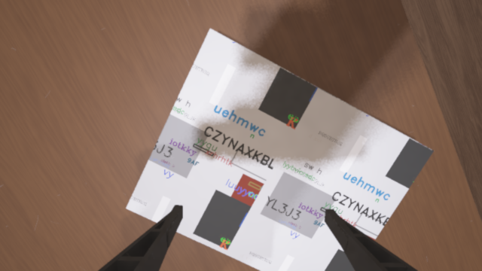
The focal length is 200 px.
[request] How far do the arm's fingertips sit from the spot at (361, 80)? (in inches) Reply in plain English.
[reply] 7.5 in.
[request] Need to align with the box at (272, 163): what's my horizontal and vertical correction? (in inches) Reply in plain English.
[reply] Move 0.9 in to the right and 0.2 in up.
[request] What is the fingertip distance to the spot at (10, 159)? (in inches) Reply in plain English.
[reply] The gap is 11.4 in.
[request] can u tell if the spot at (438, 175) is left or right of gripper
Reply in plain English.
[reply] Confirmed: right.
